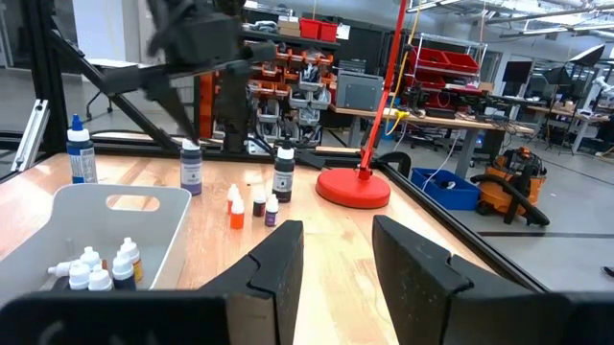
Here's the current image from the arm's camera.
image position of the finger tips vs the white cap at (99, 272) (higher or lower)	higher
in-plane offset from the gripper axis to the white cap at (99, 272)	left: 202 mm; down: 125 mm
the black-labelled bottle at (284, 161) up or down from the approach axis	down
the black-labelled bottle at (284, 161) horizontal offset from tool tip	left: 52 mm
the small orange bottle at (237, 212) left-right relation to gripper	left
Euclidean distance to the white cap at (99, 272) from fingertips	273 mm
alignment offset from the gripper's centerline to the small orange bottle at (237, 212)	left: 112 mm; down: 147 mm
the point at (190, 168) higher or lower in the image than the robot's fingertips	higher
